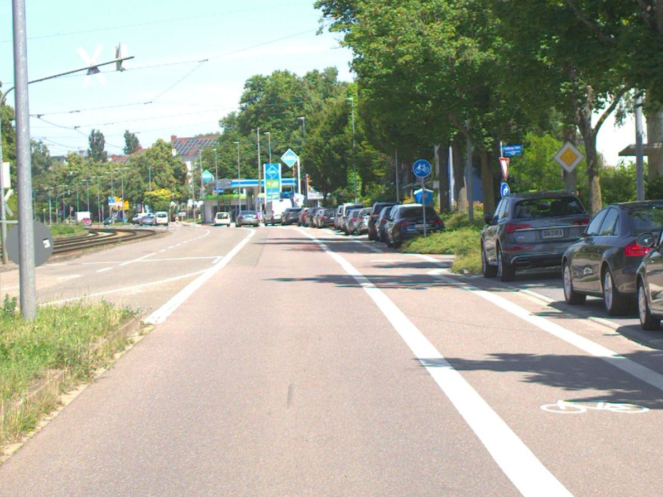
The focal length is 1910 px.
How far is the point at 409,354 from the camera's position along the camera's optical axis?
1891cm

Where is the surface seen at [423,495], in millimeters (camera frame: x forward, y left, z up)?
(9754, -471, -1246)

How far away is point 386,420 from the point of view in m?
13.2

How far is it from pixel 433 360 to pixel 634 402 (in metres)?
3.97

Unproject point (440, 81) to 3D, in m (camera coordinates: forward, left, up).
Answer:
(62.16, -3.53, 5.40)

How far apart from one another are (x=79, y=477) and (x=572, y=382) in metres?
6.43

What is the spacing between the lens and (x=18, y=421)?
1200 centimetres

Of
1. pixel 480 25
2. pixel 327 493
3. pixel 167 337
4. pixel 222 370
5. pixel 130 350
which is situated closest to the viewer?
pixel 327 493

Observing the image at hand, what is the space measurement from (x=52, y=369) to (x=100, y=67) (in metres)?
41.5

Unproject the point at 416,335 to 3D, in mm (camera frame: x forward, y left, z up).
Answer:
(21428, -943, -971)

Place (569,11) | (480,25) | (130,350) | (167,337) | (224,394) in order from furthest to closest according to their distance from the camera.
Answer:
(480,25) > (569,11) > (167,337) > (130,350) > (224,394)

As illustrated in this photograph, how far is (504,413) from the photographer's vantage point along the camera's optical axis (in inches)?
534

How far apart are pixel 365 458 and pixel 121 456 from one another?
4.74 ft

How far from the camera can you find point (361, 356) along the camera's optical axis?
1862cm

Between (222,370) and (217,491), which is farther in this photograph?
(222,370)

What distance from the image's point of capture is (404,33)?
62786 millimetres

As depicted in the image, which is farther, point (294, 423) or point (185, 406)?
point (185, 406)

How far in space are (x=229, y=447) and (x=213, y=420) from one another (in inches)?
60.2

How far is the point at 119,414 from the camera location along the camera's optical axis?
13500 mm

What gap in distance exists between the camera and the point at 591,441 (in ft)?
39.4

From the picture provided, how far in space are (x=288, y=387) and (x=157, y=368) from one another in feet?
6.79

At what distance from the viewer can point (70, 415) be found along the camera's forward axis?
1349 cm

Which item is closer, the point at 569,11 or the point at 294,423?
the point at 294,423
